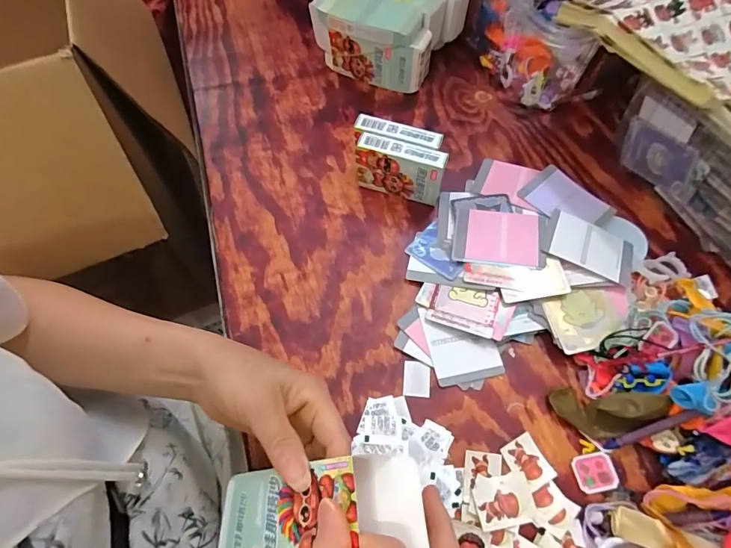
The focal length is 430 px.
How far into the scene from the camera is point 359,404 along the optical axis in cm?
38.7

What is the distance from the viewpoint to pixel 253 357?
308 mm

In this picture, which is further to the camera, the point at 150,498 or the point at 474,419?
the point at 474,419

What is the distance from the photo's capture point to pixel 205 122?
543 mm

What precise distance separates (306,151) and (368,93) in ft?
0.418

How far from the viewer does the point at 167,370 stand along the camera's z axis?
32.1cm

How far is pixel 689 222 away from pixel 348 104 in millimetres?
412

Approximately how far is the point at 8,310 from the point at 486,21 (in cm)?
60.9

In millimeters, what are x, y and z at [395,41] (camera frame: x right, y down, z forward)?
(36, -274, 510)

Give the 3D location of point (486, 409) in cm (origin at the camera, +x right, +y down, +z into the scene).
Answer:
(10.7, 12.0, 38.3)

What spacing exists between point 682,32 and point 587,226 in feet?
0.642

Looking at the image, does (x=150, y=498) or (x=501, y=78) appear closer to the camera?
(x=150, y=498)

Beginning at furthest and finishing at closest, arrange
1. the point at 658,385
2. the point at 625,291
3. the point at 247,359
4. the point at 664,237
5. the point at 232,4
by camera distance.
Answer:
the point at 232,4
the point at 664,237
the point at 625,291
the point at 658,385
the point at 247,359

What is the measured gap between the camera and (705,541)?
0.312 m

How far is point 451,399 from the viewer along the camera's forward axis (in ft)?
1.269

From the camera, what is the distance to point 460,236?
0.453m

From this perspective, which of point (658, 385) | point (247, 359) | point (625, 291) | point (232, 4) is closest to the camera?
point (247, 359)

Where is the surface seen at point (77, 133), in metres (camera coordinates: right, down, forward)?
(-0.252, -0.123, 0.379)

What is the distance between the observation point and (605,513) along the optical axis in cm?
33.8

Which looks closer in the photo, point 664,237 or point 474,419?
point 474,419

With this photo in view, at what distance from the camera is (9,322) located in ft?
0.994

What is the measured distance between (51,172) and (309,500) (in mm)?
356

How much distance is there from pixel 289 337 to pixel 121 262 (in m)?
0.309
